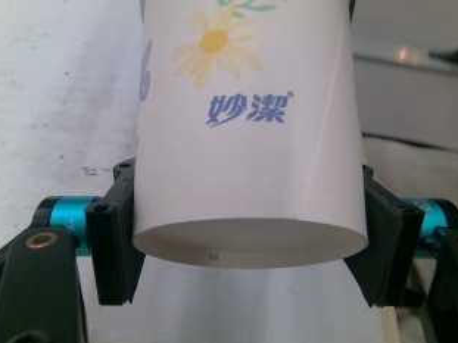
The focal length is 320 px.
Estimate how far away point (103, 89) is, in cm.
21.9
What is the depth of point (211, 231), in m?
0.079
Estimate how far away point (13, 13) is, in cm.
24.9
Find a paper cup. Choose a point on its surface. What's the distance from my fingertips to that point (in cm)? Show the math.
Where the fingertips would meet: at (238, 197), depth ≈ 11.4 cm
Paper cup: at (245, 133), depth ≈ 6.9 cm
Ahead = object depth - fingertip depth = 6.9 - 11.4 = -4.5 cm
Right of the fingertips ≈ -0.2 cm
Down from the fingertips ≈ -1.7 cm
Total distance = √(ahead² + right² + down²) = √((-4.5)² + (-0.2)² + (-1.7)²) = 4.8 cm
